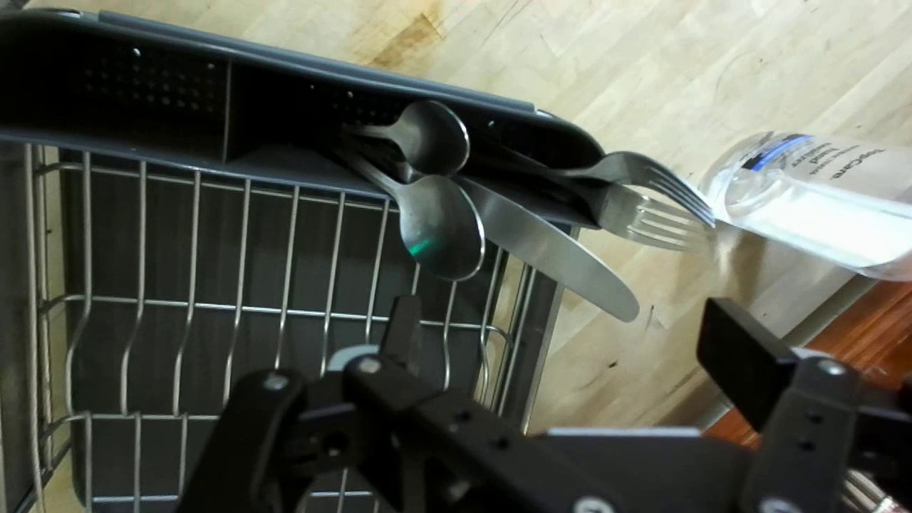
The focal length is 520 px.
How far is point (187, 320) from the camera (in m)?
0.36
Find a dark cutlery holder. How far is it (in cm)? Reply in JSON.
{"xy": [306, 68], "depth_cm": 23.0}
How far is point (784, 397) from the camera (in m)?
0.10
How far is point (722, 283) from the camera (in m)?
0.52
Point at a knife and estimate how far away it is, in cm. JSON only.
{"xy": [556, 249], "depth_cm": 23.0}
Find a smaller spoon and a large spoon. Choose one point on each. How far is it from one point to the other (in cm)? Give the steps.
Smaller spoon: pixel (433, 138), depth ≈ 23.7 cm
Large spoon: pixel (442, 228), depth ≈ 22.2 cm
Offset across the image ≈ 4.2 cm
Depth offset = 23.7 − 22.2 = 1.5 cm
Straight-line distance = √(offset across the image² + depth offset²) = √(4.2² + 1.5²) = 4.5 cm
